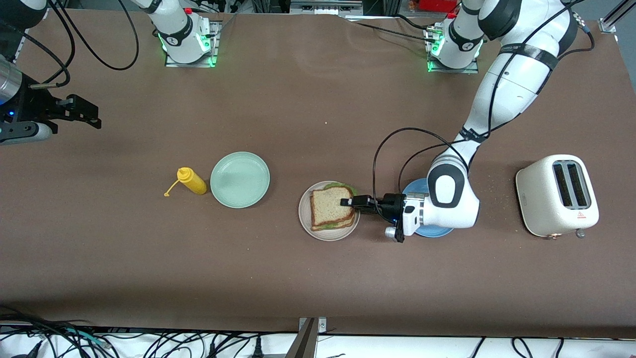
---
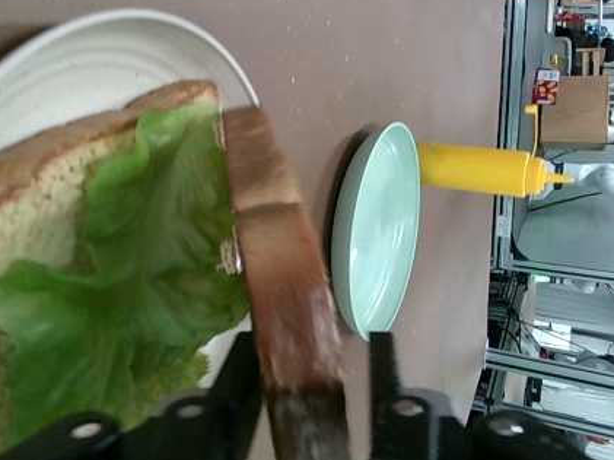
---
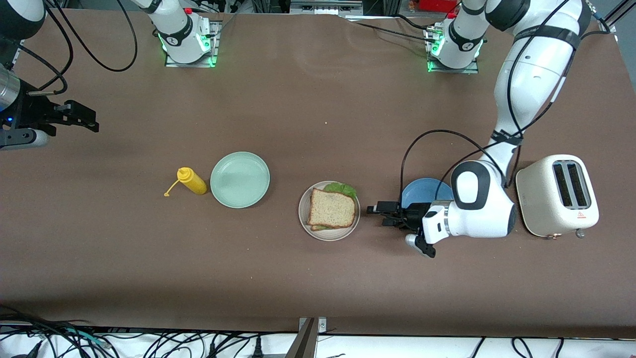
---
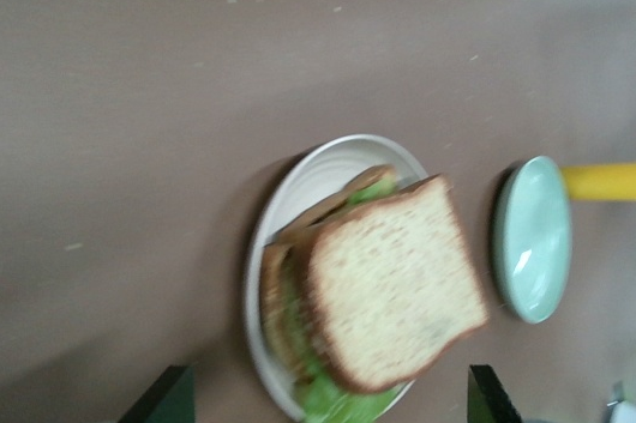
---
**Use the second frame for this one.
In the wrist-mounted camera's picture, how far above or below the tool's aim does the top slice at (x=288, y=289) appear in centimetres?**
up 3

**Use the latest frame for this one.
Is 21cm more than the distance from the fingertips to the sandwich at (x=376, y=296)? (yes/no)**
yes

